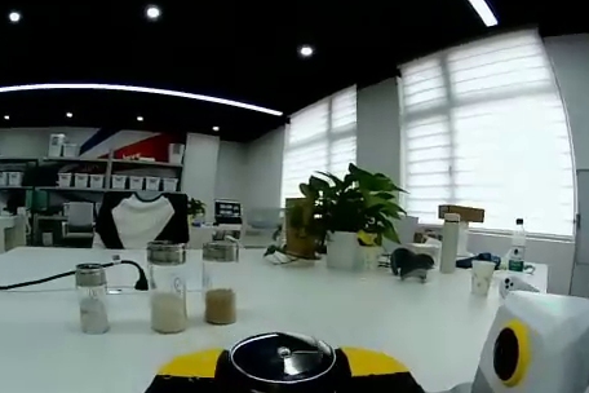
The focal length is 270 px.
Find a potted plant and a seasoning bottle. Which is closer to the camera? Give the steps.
Potted plant: at (355, 203), depth ≈ 85.1 cm
Seasoning bottle: at (165, 257), depth ≈ 32.2 cm
Compare the depths: 32.2 < 85.1
Closer to the camera: seasoning bottle
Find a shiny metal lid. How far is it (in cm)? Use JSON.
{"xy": [91, 274], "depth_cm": 27.5}
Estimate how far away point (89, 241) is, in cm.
370.5
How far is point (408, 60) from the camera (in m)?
2.266
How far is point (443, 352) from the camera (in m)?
0.295
